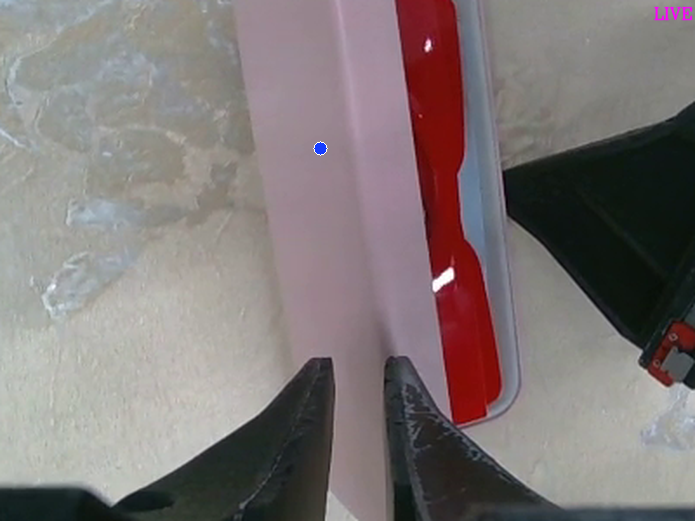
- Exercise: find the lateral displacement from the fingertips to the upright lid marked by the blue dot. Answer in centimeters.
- 0.9 cm left
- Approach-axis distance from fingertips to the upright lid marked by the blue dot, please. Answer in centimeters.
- 4.1 cm
